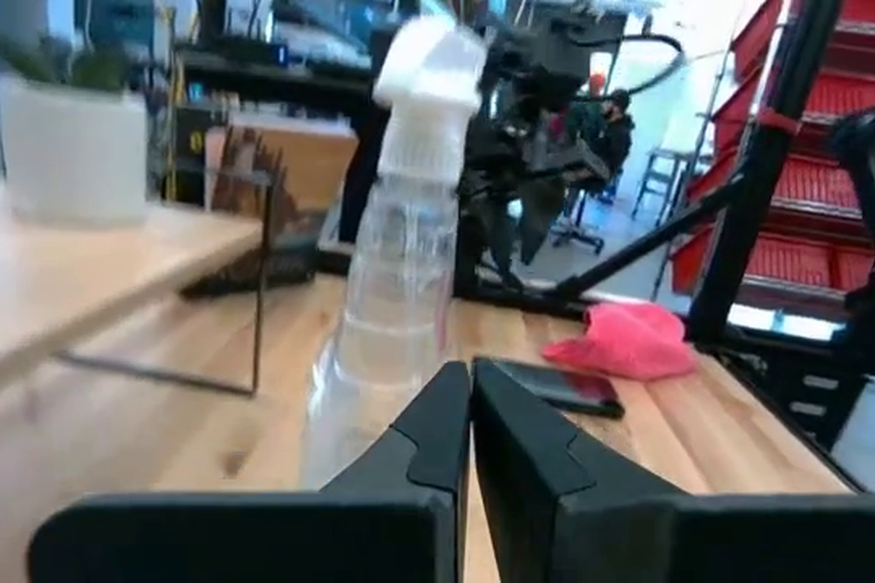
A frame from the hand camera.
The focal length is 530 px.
Question: What lateral and vertical jog brings the TCP onto the line toward the bottle in mm? Return JSON. Positive means right and down.
Answer: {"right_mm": -17, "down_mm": -11}

Question: Say the depth of the bottle. Give it in mm. Return JSON.
Answer: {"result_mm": 179}

